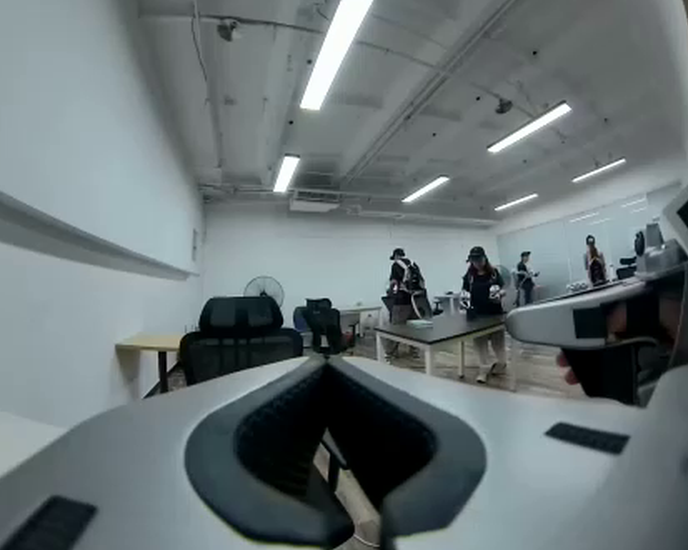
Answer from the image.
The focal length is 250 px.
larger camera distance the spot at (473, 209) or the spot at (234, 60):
the spot at (473, 209)
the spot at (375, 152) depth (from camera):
11.9 ft
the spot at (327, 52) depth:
4.5 ft
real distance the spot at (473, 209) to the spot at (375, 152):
12.4 ft
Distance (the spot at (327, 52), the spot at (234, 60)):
3.5 ft
